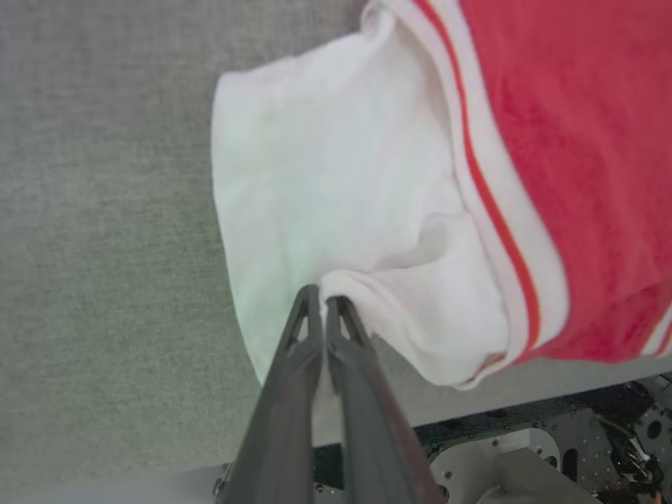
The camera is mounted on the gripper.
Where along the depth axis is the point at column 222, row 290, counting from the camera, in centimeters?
12.0 cm
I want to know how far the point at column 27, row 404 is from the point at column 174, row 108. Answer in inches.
4.6 in
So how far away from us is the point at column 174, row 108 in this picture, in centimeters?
10.4 cm
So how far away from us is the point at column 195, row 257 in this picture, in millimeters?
115 mm
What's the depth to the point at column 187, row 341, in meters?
0.121 m
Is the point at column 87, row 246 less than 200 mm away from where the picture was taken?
Yes
